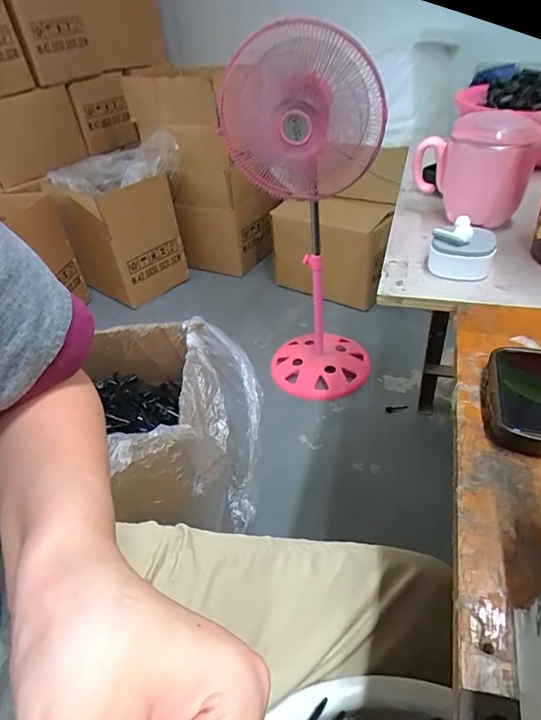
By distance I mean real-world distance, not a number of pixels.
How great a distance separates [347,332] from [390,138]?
0.679 meters

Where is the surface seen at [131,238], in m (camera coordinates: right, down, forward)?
(-0.538, -0.473, 1.723)

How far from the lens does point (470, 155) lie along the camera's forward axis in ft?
1.390

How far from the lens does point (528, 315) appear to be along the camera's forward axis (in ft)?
1.103

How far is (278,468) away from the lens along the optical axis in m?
1.087

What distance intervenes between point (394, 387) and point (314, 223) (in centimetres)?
51.7

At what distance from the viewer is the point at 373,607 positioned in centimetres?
34.8

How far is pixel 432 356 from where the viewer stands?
3.616ft

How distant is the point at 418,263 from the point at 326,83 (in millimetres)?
617

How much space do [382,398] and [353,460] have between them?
22.9cm

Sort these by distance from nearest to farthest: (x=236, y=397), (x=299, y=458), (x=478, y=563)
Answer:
1. (x=478, y=563)
2. (x=236, y=397)
3. (x=299, y=458)

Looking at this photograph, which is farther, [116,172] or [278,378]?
[116,172]

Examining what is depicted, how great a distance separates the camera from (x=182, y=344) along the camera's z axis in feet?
2.815

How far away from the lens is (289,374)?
4.458ft

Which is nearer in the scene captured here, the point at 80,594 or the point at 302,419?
the point at 80,594

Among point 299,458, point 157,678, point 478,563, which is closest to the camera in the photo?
point 157,678

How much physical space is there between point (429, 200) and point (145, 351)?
23.28 inches

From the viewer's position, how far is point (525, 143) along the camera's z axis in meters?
0.392

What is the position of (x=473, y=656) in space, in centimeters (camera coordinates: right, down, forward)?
(8.0, 11.7, 17.4)

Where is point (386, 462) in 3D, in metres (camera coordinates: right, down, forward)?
(0.283, 0.251, 1.084)

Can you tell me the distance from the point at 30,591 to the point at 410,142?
1.603 metres

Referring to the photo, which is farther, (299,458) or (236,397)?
(299,458)

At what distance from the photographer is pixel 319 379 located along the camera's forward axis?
1.310m
